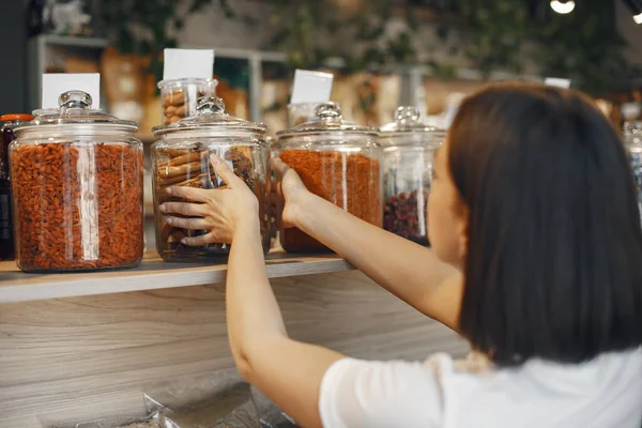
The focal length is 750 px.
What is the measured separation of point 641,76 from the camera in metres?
4.88

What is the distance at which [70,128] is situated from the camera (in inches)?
40.6

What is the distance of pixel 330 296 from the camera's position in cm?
155

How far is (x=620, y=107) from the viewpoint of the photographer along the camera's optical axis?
14.7ft

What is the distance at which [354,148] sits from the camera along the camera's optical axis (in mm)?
1315

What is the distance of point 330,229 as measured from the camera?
1221mm

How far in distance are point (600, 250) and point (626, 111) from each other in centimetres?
226

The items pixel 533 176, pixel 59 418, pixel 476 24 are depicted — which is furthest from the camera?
pixel 476 24

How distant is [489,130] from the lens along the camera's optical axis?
2.86 ft

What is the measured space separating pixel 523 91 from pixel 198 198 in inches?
19.6

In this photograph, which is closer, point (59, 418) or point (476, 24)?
point (59, 418)

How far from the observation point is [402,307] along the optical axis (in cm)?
168

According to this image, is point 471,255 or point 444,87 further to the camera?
point 444,87

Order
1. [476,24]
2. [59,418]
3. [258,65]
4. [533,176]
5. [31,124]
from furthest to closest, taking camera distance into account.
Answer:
[476,24]
[258,65]
[59,418]
[31,124]
[533,176]

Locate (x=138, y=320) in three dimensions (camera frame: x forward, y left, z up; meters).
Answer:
(1.31, 0.32, -0.19)

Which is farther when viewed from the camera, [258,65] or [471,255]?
[258,65]

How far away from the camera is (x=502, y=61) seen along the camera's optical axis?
4.67 metres

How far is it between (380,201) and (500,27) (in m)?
3.51

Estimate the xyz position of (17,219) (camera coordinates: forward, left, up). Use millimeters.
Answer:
(1049, 427, -8)

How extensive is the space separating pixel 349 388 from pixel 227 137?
47 centimetres

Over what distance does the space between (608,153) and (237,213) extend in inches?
20.3

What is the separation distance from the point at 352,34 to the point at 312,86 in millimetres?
2883

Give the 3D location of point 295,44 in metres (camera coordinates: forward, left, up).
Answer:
(3.96, 0.13, 0.90)
